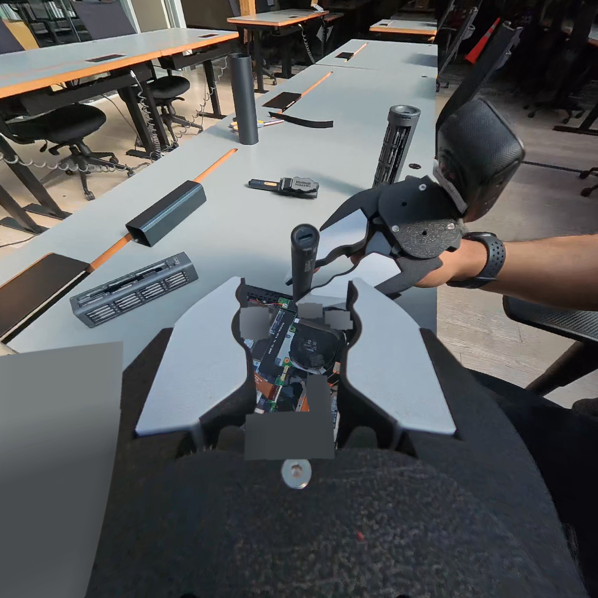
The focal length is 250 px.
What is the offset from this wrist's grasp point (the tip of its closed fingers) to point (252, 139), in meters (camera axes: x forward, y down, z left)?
(0.632, -0.482, 0.144)

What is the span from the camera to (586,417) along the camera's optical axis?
1.165ft

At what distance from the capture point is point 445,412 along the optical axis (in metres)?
0.064

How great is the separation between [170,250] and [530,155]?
12.036 ft

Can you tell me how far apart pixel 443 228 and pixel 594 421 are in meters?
0.396

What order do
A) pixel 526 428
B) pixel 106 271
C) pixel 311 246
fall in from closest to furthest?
1. pixel 311 246
2. pixel 526 428
3. pixel 106 271

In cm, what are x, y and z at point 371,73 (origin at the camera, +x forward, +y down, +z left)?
(146.7, -132.0, -42.2)

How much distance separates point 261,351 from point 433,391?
0.964 feet

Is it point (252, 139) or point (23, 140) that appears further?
point (23, 140)

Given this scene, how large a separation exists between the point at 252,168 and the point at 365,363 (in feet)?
2.426

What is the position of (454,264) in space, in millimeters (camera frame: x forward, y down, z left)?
(251, -34, -156)

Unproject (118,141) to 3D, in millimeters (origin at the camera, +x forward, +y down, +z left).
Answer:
(2657, -1664, 1914)

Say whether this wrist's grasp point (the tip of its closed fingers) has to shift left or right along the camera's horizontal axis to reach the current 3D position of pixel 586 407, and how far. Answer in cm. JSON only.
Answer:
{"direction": "right", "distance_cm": 66.1}

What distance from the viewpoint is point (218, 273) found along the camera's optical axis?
1.467 ft

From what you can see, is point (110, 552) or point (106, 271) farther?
point (106, 271)

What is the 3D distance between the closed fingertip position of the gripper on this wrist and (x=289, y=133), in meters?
0.898

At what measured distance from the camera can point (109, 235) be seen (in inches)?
19.89

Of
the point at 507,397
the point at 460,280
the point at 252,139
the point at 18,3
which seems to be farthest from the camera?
the point at 18,3

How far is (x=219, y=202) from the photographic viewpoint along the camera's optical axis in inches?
23.06

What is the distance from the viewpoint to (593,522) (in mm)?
257

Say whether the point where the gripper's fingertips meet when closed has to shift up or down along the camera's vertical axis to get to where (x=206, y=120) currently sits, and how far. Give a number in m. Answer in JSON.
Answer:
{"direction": "up", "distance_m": 2.164}

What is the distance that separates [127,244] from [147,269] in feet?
0.474

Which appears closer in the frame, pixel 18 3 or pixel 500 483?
pixel 500 483

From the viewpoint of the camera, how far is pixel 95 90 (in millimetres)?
1551

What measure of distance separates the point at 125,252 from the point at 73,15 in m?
4.915

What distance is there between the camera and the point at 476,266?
26.1 centimetres

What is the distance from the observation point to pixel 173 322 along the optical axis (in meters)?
0.382
